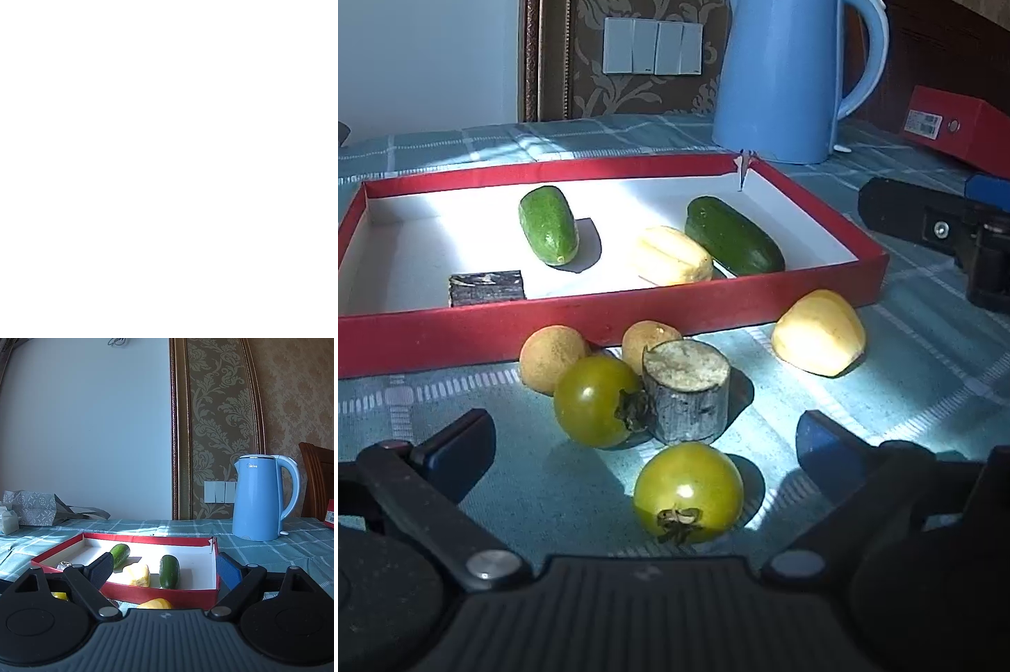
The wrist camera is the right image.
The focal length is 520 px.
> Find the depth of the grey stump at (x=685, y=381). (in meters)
About 0.187 meters
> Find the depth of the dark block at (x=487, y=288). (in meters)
About 0.213 meters
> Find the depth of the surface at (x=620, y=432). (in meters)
About 0.183 meters
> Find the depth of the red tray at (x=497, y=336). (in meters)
About 0.215 meters
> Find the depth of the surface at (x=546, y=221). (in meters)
About 0.289 meters
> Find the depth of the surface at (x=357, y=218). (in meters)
About 0.288 meters
